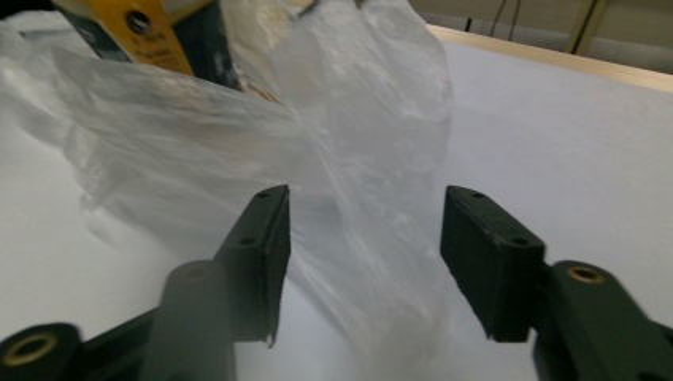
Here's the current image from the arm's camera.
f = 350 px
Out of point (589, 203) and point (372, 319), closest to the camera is point (372, 319).
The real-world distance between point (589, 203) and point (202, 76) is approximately 23 cm.
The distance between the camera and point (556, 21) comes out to 120 cm.
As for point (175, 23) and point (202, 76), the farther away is point (202, 76).
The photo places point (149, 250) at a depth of 21 cm.
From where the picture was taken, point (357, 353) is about 15 cm away.
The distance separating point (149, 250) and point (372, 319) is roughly 14 cm.
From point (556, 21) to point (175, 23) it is 144 cm.
